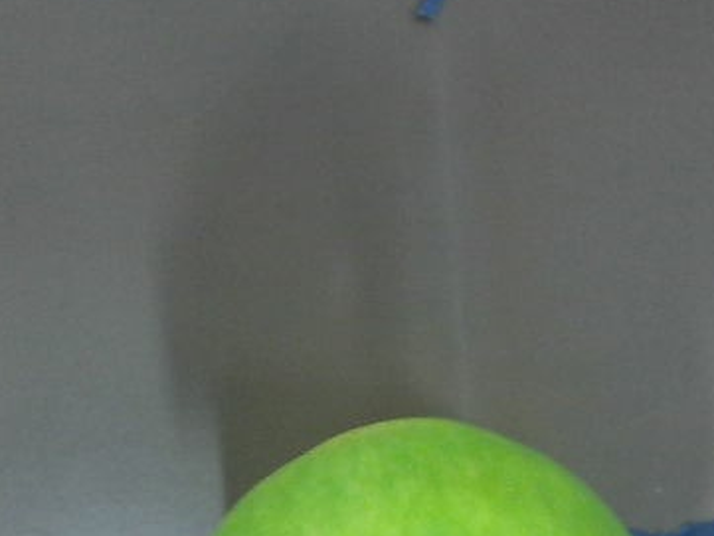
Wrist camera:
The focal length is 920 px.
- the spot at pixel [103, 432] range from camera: 168 mm
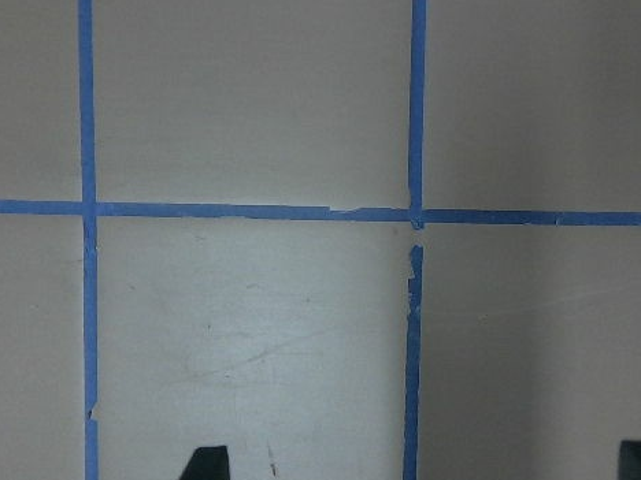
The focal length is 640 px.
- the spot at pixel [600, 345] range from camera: 452 mm
